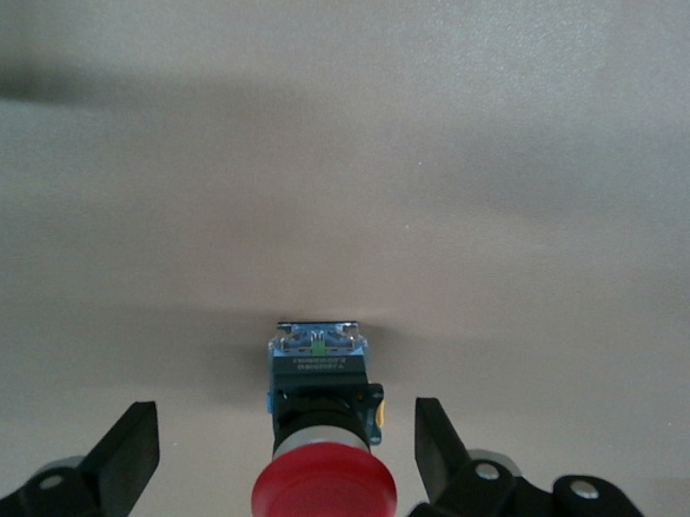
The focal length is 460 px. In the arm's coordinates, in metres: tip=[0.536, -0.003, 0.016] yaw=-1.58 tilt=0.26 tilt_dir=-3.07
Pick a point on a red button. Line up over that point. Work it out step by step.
Red button: pixel (324, 488)
Spot straight below the gripper: (288, 412)
Offset right in the picture: about 0.011 m
Offset up in the picture: about 0.010 m (as if seen from straight overhead; perspective puts the point's pixel below the landing spot)
Picture right, in the arm's axes = (cos(yaw), sin(yaw)) = (cos(-1.58), sin(-1.58)) = (-0.009, -1.000)
Picture up, in the arm's axes = (-sin(yaw), cos(yaw)) = (1.000, -0.009)
Move = offset right * picture right + offset up * picture up = 0.011 * (-0.009, -1.000) + 0.010 * (1.000, -0.009) = (0.010, -0.011) m
Goal = tip + move = (0.536, -0.003) + (0.010, -0.011) = (0.546, -0.014) m
Distance to move = sqrt(0.010^2 + (-0.011)^2) = 0.015 m
Lined up already (within 0.02 m)? 0.015 < 0.02, so yes
